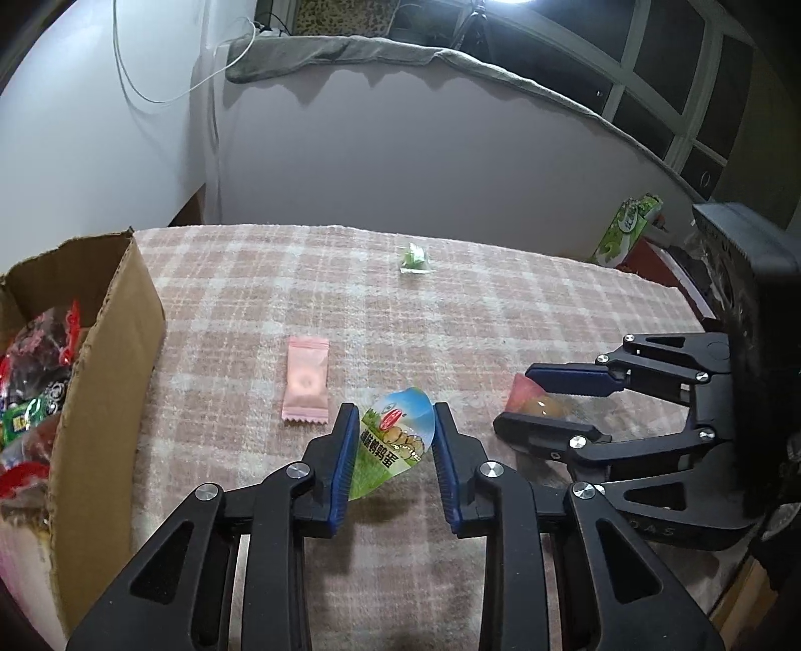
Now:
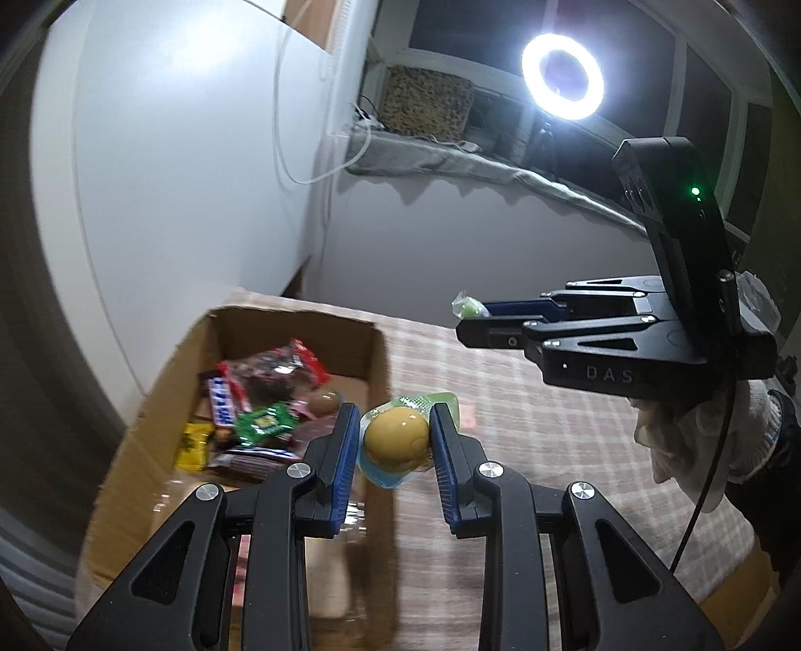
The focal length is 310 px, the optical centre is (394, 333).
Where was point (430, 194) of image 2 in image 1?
[331, 88]
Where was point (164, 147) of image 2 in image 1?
out of view
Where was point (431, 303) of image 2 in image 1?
[350, 215]
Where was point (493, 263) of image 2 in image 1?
[420, 159]
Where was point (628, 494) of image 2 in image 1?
hidden
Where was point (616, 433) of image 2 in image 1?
hidden
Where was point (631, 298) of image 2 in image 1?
moved
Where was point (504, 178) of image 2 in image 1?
[423, 59]
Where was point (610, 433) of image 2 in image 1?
hidden
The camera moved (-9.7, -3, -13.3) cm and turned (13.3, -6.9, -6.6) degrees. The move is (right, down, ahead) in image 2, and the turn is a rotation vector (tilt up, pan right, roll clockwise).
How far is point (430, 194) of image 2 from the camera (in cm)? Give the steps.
Match in image 1: (331, 88)
Lens distortion: too large to triangulate
Depth: about 67.7 cm
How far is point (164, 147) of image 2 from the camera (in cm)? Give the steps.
Match in image 1: out of view, so can't triangulate
Depth: about 17.4 cm
